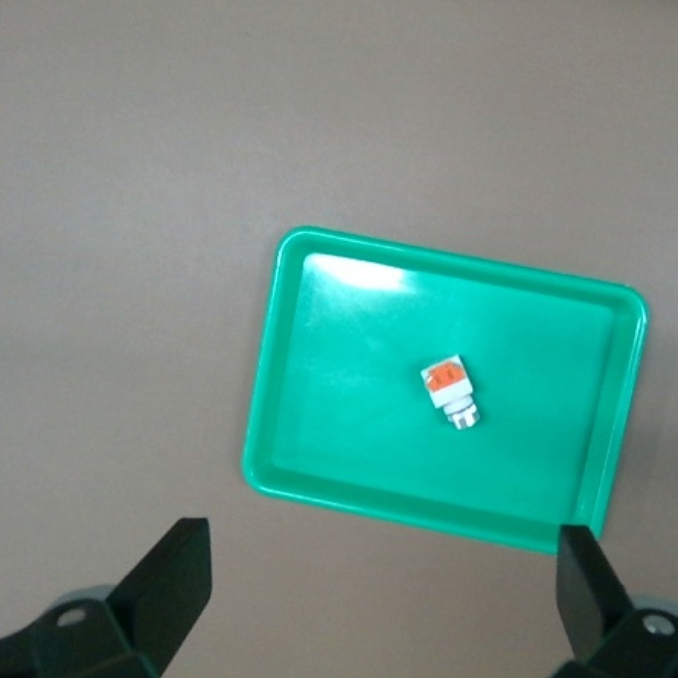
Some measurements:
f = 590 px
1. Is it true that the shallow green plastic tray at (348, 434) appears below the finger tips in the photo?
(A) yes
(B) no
B
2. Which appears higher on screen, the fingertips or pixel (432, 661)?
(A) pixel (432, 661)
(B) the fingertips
B
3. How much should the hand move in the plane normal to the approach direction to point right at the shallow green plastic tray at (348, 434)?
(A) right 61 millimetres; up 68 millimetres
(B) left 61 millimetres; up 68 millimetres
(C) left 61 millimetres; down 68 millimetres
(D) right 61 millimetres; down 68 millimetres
C
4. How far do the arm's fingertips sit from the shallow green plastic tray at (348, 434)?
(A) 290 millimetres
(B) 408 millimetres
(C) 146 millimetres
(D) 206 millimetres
B
